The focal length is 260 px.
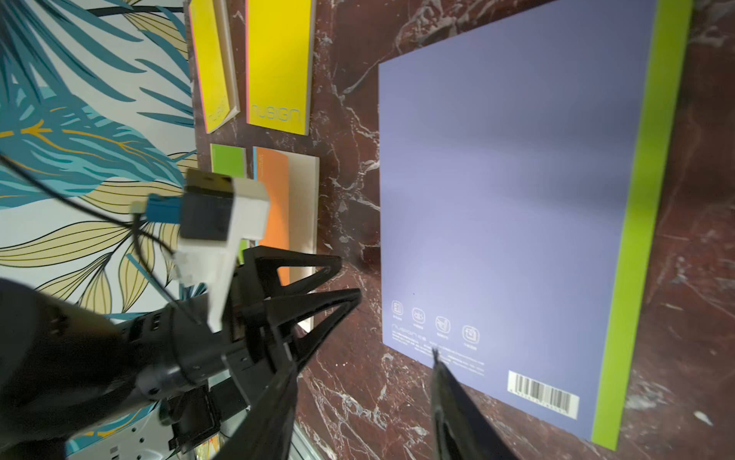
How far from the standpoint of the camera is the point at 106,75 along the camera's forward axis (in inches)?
19.04

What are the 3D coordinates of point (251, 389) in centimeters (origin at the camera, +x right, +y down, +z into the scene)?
(-7.8, 9.9, 17.2)

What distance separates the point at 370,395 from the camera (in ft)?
0.914

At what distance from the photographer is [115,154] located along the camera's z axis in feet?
1.701

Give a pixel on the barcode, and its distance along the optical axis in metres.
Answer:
[543,394], 0.165 metres

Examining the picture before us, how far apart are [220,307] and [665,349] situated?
0.783ft

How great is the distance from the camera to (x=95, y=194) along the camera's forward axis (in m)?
0.511

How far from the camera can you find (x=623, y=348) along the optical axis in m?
0.135

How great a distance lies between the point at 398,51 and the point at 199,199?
17.0 cm

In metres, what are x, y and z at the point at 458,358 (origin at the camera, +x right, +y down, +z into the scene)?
(0.069, 0.091, 0.201)

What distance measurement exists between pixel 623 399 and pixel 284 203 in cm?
32.8

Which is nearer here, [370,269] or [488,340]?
[488,340]

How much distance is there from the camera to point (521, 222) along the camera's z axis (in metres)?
0.157

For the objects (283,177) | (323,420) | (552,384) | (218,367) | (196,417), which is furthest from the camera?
(196,417)

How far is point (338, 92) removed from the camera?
246 millimetres

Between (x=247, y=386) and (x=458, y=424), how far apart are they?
5.95 inches

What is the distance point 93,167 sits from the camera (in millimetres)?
499

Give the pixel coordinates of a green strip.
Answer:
(638, 239)

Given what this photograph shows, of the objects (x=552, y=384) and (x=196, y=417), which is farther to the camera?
(x=196, y=417)
